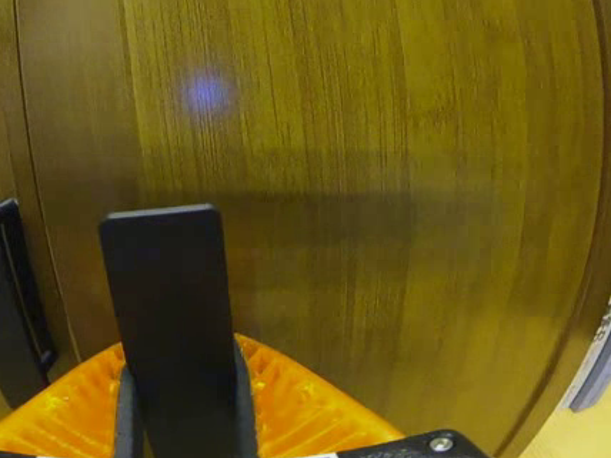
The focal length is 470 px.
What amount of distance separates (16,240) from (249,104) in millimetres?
120

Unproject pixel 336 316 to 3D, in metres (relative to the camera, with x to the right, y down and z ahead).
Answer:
(0.014, 0.042, 0.191)

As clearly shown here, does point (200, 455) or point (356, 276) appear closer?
point (200, 455)

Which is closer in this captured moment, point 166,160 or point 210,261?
point 210,261

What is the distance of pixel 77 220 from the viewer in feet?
0.461

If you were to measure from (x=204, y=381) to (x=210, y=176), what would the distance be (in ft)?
0.257

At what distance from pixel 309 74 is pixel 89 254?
10.4 cm

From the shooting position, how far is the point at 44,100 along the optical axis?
124 millimetres

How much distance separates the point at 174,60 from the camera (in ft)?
0.451

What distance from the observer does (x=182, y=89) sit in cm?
14.2

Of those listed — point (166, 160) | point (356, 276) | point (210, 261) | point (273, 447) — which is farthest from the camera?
point (356, 276)

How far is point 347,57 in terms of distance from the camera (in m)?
0.151

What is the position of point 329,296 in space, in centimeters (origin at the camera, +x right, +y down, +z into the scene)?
(1.0, 3.1, 18.6)

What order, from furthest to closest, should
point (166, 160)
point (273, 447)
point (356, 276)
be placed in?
point (356, 276)
point (166, 160)
point (273, 447)

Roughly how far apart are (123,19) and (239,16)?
0.130 feet

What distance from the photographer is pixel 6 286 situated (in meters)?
0.155

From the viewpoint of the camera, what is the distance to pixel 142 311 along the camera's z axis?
120 millimetres

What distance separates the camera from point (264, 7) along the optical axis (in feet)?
0.453

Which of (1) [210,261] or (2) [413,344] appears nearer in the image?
(1) [210,261]

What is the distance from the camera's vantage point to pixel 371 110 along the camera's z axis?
0.160m

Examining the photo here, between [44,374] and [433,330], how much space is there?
0.578 feet

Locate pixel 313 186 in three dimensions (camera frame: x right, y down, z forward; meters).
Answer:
(0.003, -0.017, 0.167)

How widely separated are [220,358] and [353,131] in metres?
0.098
